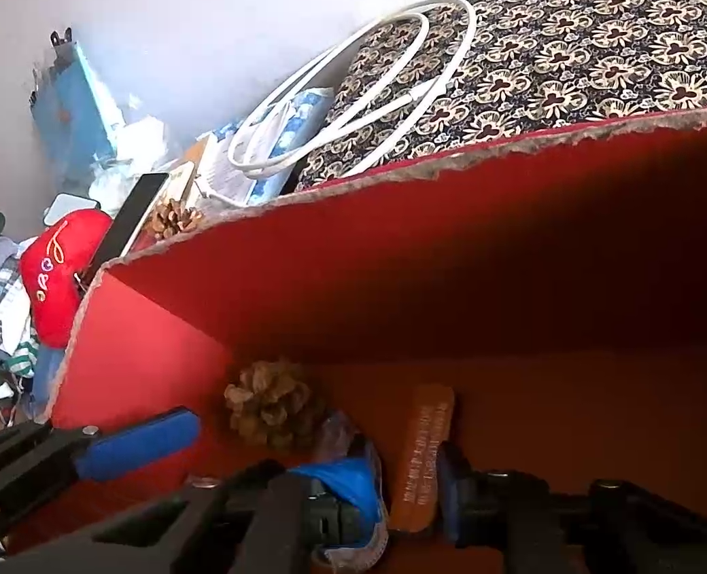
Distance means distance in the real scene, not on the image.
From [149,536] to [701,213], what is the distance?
0.473 ft

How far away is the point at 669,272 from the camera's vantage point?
13.4cm

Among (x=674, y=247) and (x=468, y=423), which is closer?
(x=674, y=247)

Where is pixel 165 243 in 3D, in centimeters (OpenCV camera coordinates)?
(-8.1, -1.9, 20.9)

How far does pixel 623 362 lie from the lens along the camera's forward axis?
0.611ft

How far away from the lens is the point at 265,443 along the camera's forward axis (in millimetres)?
249

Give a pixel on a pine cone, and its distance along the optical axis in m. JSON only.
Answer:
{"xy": [272, 404], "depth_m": 0.249}

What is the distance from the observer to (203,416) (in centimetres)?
28.2

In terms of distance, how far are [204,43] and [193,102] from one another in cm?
11.1

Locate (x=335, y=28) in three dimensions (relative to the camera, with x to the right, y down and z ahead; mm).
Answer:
(-27, -301, 537)

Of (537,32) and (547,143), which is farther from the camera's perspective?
(537,32)

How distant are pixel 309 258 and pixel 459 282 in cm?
5.5

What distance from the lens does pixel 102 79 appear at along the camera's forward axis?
0.672m

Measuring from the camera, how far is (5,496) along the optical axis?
132mm

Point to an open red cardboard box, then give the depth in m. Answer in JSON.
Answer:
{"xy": [544, 255], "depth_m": 0.146}

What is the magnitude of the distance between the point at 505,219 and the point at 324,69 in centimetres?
48.5

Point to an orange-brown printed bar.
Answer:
(425, 452)

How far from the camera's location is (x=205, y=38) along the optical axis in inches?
23.10

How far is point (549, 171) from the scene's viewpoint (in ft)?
0.382

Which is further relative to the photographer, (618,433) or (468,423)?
(468,423)
